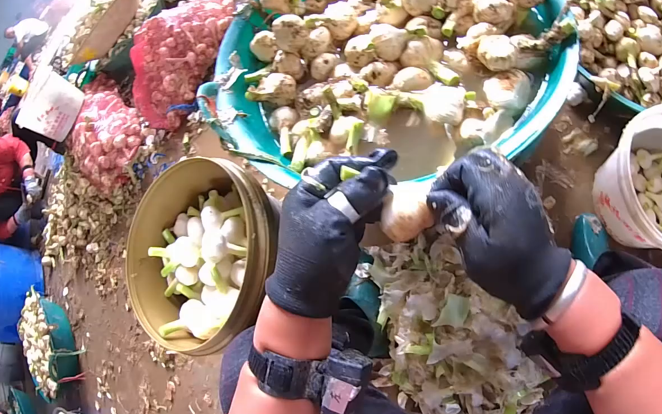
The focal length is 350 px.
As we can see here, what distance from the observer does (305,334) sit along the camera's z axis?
0.262 metres

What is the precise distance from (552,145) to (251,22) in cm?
66.9

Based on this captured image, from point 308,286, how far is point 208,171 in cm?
42.9

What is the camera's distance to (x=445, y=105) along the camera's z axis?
0.406m

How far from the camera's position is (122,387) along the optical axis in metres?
0.967

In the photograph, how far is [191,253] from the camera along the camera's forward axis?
55.0 cm

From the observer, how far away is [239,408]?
0.255m

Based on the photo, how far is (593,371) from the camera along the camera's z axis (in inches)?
6.53

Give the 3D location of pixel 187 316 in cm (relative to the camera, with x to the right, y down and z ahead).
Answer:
(-25.6, 18.1, 54.4)

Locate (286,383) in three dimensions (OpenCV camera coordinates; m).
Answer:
(-0.039, 0.137, 0.246)

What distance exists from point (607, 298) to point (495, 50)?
331mm

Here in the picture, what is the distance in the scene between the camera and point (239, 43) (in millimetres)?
552

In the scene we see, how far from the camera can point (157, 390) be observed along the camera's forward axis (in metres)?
0.901

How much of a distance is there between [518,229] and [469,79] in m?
0.313

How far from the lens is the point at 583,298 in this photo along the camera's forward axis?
0.176 meters

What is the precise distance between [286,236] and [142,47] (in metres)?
1.098

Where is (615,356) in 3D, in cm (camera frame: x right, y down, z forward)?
(18.5, 9.7, 15.5)

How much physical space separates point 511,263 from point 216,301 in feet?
1.609
